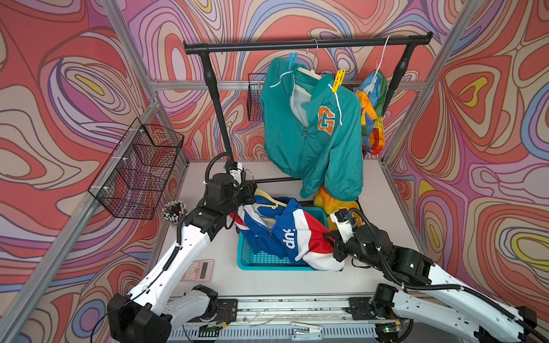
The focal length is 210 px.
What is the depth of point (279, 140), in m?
0.794
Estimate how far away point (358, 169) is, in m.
0.674
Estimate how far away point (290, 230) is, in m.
0.758
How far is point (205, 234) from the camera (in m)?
0.497
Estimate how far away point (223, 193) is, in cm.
55.6
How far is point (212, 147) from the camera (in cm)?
119.2
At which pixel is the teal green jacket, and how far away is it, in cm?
(315, 137), 74.0 cm
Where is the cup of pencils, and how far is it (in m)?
(172, 211), 0.817 m
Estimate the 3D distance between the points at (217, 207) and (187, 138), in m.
0.734
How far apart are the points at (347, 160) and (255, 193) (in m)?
0.326
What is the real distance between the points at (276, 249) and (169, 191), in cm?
66.4
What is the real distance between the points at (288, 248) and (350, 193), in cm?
30.1
